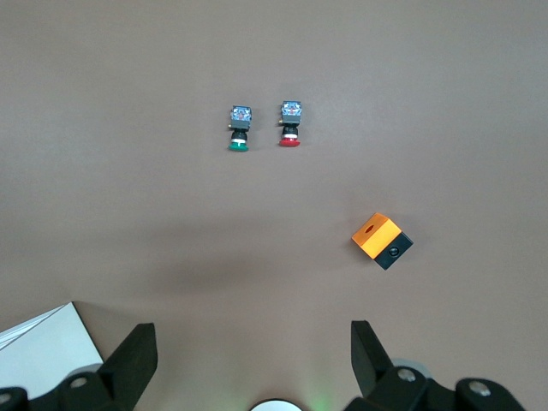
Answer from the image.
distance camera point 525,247 26.2 inches
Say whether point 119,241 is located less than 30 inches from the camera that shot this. yes
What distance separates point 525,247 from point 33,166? 39.1 inches
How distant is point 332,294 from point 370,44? 19.3 inches
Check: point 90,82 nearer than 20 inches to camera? no
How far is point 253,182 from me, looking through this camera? 25.5 inches
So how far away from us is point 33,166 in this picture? 25.2 inches
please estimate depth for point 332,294 26.8 inches
